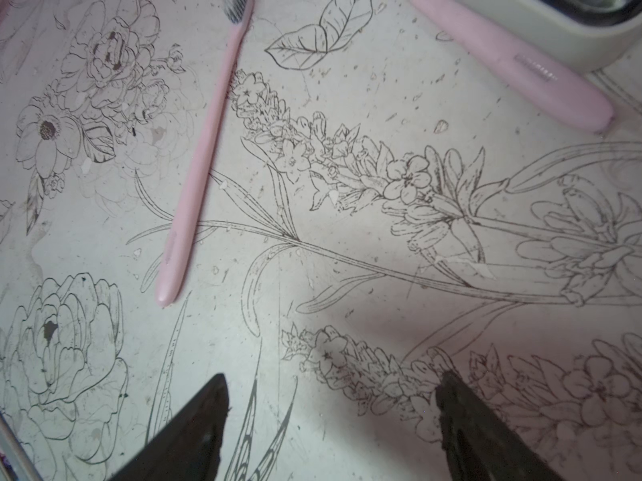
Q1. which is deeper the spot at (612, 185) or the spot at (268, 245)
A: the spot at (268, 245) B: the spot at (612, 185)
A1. A

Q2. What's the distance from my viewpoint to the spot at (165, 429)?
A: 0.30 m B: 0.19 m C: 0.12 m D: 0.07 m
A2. D

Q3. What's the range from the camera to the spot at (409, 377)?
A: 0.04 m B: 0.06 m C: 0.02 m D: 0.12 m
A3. D

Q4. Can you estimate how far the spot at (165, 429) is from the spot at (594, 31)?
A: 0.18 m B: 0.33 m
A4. A

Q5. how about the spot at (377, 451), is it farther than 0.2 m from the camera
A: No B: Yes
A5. A

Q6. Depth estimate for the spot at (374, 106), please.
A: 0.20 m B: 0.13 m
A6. B

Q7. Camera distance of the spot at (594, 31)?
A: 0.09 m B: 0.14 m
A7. A

